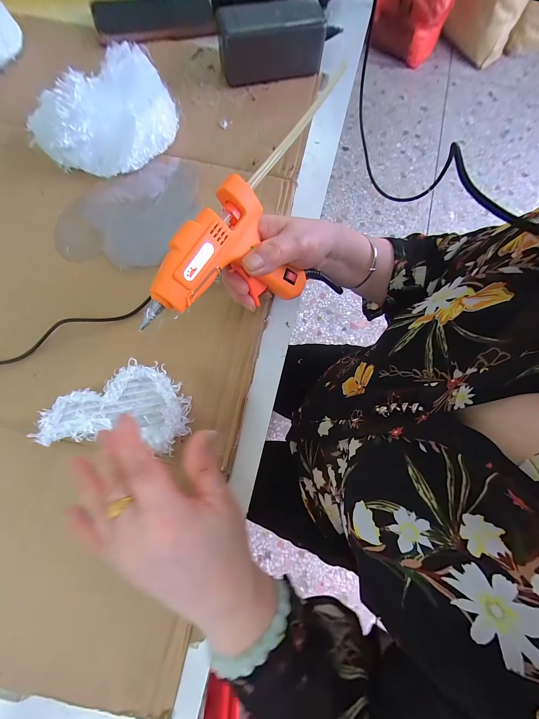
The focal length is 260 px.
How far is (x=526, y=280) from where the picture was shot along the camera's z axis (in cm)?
17.8

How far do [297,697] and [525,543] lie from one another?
0.175 meters

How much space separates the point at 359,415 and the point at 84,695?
328 millimetres

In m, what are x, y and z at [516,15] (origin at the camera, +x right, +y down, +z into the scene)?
(1.352, -1.881, 1.444)

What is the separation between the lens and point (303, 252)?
0.730ft

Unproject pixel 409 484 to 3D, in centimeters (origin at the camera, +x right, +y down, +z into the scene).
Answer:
(9.2, 8.2, 17.2)

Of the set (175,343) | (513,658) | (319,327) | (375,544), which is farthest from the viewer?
(319,327)

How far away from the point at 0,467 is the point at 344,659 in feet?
1.108

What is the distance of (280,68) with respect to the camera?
1.433 feet

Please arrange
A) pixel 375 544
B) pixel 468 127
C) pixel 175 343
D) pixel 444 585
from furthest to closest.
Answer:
pixel 468 127
pixel 175 343
pixel 375 544
pixel 444 585

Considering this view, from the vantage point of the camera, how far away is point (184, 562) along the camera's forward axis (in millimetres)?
163

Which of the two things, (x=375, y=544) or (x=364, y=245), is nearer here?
(x=375, y=544)

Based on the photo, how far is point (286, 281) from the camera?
244 mm

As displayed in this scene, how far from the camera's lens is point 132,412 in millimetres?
257

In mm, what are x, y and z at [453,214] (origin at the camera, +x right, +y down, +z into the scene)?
(908, -718, 1302)

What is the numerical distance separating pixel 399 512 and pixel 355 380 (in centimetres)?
15.2

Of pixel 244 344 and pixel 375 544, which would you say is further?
pixel 244 344

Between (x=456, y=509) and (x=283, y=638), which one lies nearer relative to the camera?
(x=456, y=509)

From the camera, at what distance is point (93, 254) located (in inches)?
11.77

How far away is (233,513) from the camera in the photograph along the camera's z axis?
7.34 inches

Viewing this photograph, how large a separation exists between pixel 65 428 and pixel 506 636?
33.4 centimetres

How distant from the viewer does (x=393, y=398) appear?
234 millimetres

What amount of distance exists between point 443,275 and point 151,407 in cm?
33.7
